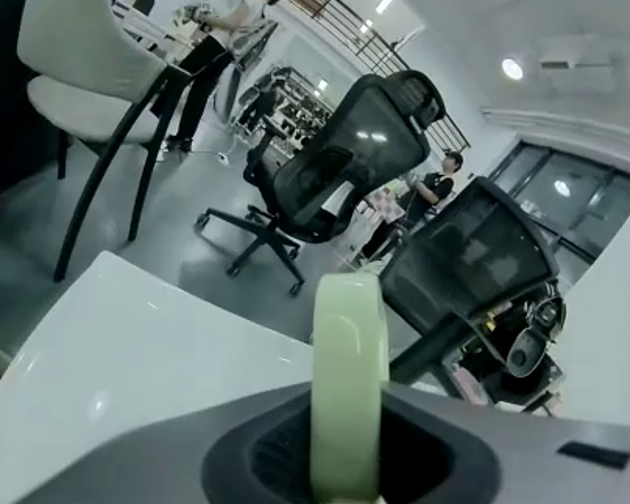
> What's the distance from my viewpoint to point (x=506, y=161) (m)? Roughly is fine.
About 4.6 m.
> Which is farther out, point (x=164, y=85) or point (x=214, y=237)?
Point (x=214, y=237).
> What's the camera depth reading for point (x=451, y=161) (m)? Roughly is fine.
About 2.1 m.
> I want the one farther from the camera, point (x=537, y=375) or point (x=170, y=94).
Point (x=537, y=375).
> distance point (x=164, y=85) and point (x=537, y=375)
[m] Roughly is fine.
About 3.6 m.
